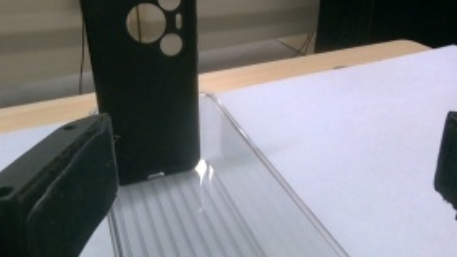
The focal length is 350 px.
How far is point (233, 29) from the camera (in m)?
1.74
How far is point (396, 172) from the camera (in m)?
0.34
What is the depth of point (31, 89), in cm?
177.4
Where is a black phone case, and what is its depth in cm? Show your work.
Position in the image: (144, 70)
Edges: (96, 82), (195, 76)
Size in pixels = √((195 − 96)² + (82 − 76)²) = 99 px
True size ≈ 7.5 cm
Depth = focal length × true size ÷ size in pixels = 350 × 7.5 ÷ 99 = 26.5 cm
